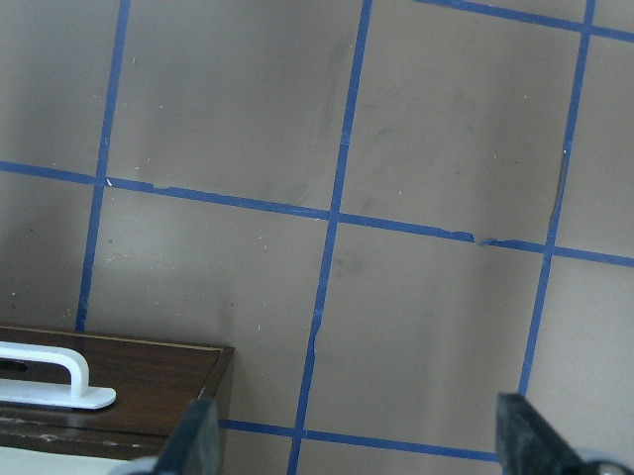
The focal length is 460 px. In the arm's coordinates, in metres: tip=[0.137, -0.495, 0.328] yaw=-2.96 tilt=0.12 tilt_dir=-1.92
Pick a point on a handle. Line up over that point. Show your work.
Handle: pixel (77, 395)
Where the gripper would land: (315, 292)
Offset right in the image ≈ -0.191 m
Offset up in the image ≈ -0.060 m
Image right, in the arm's axes = (cos(yaw), sin(yaw)) = (cos(-2.96), sin(-2.96)) = (-0.984, -0.181)
Image up, in the arm's axes = (-sin(yaw), cos(yaw)) = (0.181, -0.984)
Move = offset right × image right + offset up × image up = -0.191 × (-0.984, -0.181) + (-0.060) × (0.181, -0.984) = (0.177, 0.094) m
New position = tip + move = (0.137, -0.495) + (0.177, 0.094) = (0.314, -0.401) m
Distance to move = √(0.177² + 0.094²) = 0.200 m
Lined up to begin with (within 0.02 m)? 0.200 ≥ 0.02, so no
